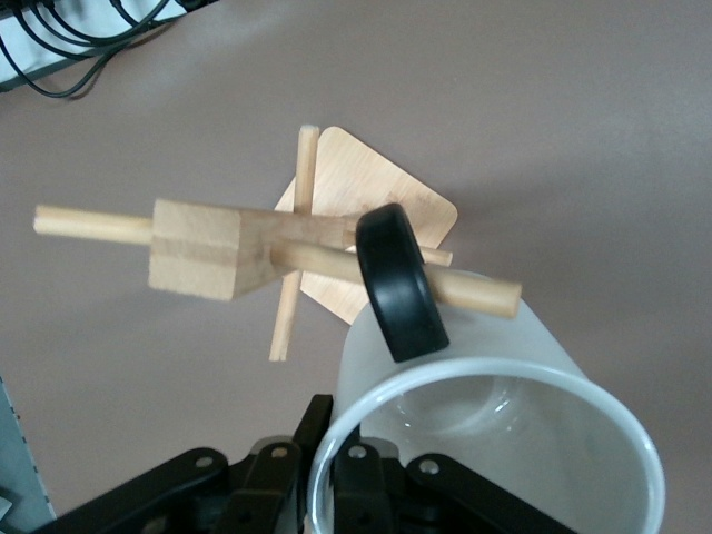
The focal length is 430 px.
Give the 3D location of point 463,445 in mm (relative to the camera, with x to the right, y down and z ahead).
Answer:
(47, 79, 195)

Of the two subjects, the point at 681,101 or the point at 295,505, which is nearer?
the point at 295,505

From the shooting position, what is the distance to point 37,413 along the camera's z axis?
0.518 metres

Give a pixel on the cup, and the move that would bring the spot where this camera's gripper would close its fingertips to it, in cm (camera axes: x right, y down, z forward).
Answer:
(488,446), offset (6.8, 1.5, 2.6)

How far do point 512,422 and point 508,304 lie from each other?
0.335 feet

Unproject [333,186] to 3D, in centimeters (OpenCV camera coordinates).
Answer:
(-2.7, -8.7, 44.0)

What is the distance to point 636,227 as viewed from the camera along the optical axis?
16.58 inches

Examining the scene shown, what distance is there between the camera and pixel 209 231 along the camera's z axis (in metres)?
0.118

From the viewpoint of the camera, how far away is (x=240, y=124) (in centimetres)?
45.4

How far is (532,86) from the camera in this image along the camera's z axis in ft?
1.372

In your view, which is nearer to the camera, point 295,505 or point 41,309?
point 295,505

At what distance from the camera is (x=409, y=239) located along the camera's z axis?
0.116 m

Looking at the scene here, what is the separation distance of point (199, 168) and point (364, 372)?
40.2cm

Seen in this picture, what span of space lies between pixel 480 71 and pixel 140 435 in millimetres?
549

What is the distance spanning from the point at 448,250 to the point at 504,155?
0.359 feet

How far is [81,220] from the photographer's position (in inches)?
5.43

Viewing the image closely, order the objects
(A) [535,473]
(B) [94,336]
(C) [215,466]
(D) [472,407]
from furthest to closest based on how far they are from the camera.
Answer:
(B) [94,336] → (D) [472,407] → (A) [535,473] → (C) [215,466]

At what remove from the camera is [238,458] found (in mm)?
494
